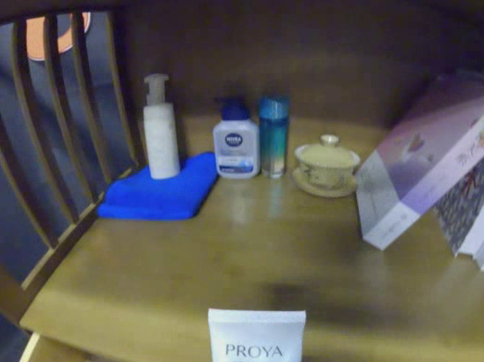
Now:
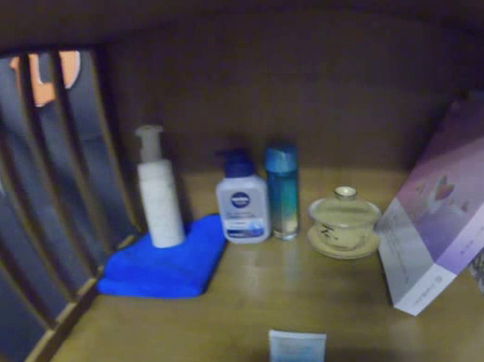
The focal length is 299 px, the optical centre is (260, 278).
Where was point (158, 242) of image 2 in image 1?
[155, 173]
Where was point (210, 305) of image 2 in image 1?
[199, 227]
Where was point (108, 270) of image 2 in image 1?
[108, 197]
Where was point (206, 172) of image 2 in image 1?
[204, 115]
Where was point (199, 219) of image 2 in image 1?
[195, 156]
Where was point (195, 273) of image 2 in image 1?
[188, 200]
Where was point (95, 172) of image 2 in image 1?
[103, 111]
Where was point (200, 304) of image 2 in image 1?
[190, 226]
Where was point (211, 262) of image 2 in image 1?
[203, 192]
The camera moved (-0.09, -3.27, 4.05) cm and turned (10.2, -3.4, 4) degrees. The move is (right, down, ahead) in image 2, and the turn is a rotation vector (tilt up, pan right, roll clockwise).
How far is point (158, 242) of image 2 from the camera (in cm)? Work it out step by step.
In image 1: (155, 173)
Lens distortion: too large to triangulate
Depth ≈ 37.8 cm
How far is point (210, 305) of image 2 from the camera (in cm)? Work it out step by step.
In image 1: (199, 227)
Lens distortion: too large to triangulate
Depth ≈ 30.2 cm
